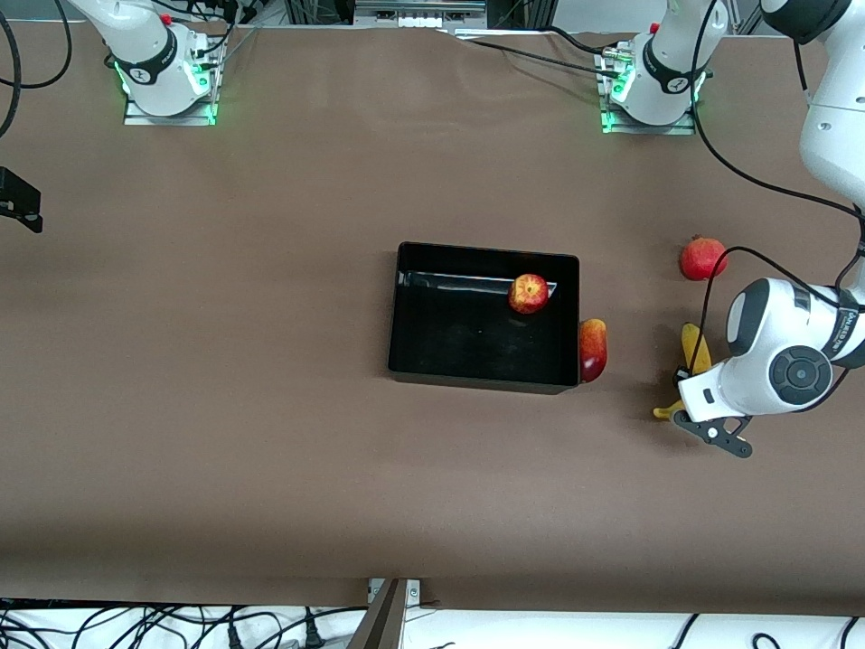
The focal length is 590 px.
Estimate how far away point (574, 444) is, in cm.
104.2
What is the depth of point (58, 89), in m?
1.292
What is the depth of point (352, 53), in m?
1.306
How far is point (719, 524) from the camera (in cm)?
99.7
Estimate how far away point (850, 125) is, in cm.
63.8
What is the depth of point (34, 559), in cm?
98.1
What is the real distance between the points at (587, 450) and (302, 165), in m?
0.792
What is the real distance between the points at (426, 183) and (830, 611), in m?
1.026
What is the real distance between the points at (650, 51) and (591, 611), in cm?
102.8
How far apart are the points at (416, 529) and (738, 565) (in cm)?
53.7
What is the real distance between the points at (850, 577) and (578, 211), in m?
0.783
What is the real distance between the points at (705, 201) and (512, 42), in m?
0.546
